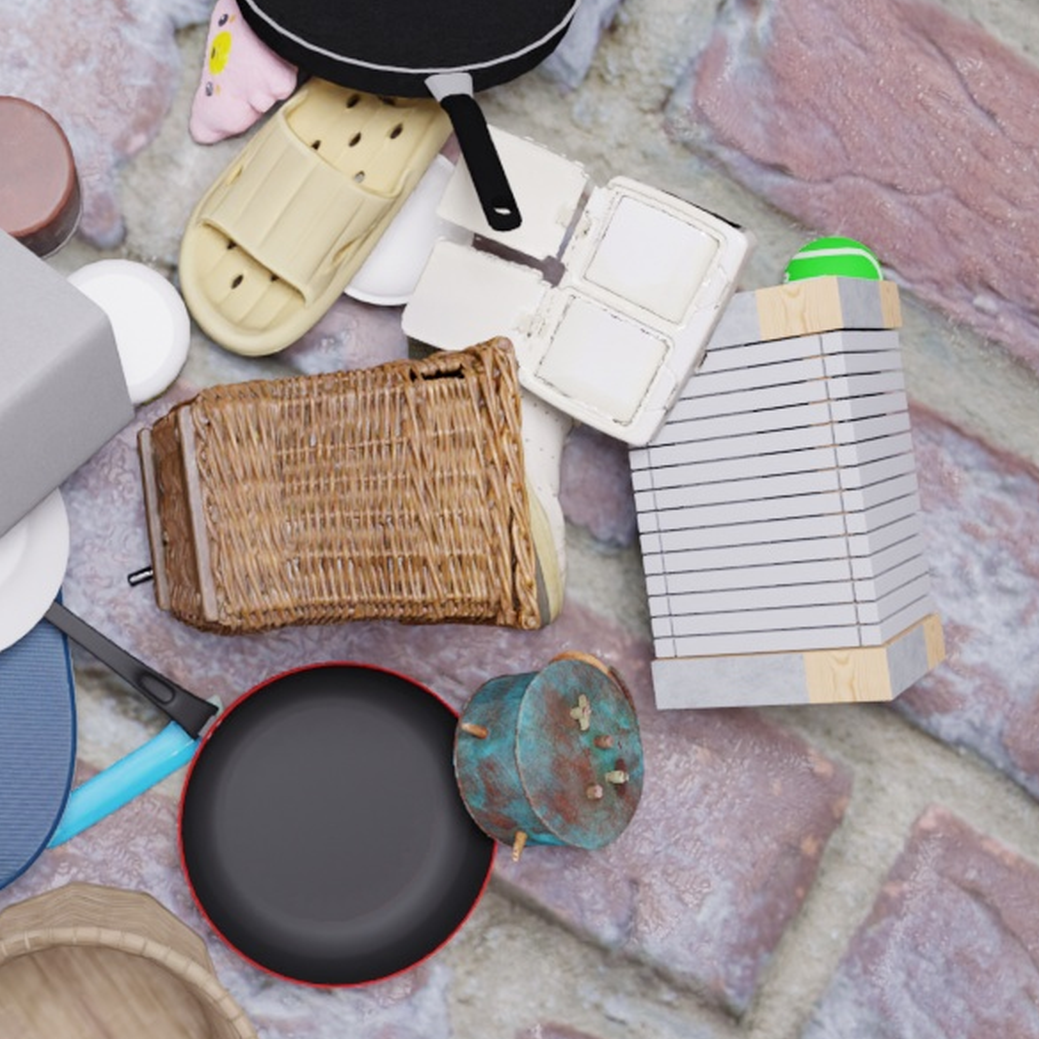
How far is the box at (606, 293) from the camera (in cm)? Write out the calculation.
Edge pixels: (438, 210), (707, 343)
Physical size ≈ 17.8 cm
Size in the image = sqrt((707 - 438)^2 + (343 - 210)^2) = 300 px
Focal length ≈ 1630 px
Depth = focal length * physical size / size in the image = 1630 * 17.8 / 300 = 96.7 cm
